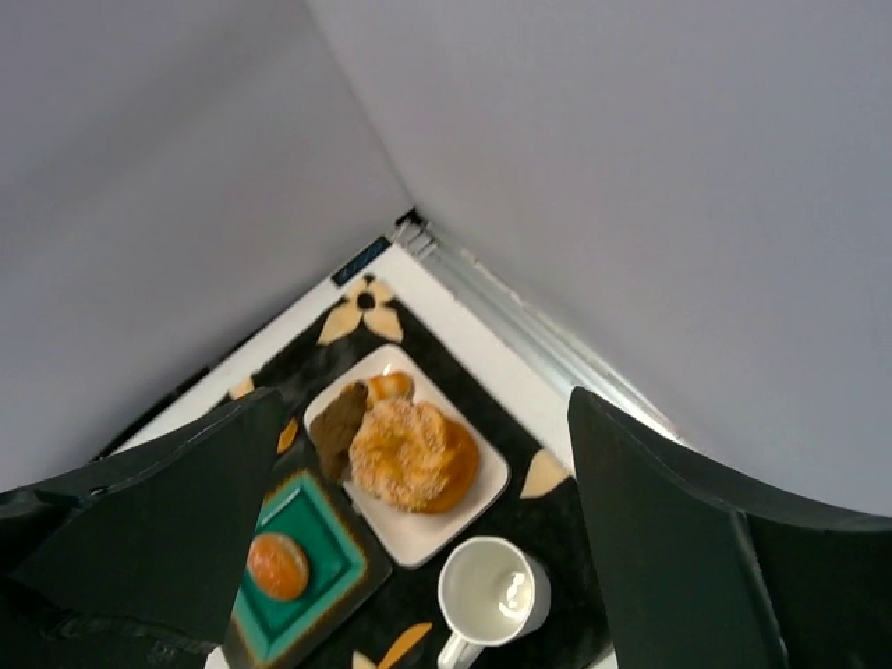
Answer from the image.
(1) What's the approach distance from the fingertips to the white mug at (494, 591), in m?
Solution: 0.053 meters
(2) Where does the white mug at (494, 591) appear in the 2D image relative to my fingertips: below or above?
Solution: below
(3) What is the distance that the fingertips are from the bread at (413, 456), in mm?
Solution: 420 millimeters
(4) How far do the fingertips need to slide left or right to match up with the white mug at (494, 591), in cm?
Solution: right: 4.9 centimeters
